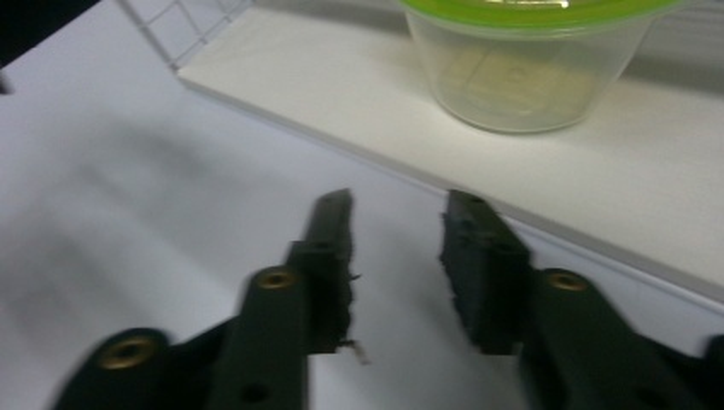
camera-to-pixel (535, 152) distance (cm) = 15.0
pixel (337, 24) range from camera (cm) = 22.8
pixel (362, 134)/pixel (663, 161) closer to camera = pixel (663, 161)
